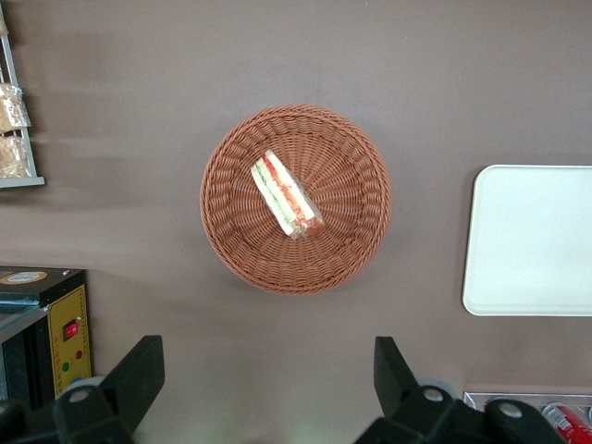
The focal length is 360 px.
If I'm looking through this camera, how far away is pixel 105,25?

~551 millimeters

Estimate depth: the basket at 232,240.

~587 millimeters

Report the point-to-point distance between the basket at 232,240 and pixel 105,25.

~387 millimeters

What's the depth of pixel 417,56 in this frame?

~559 millimeters

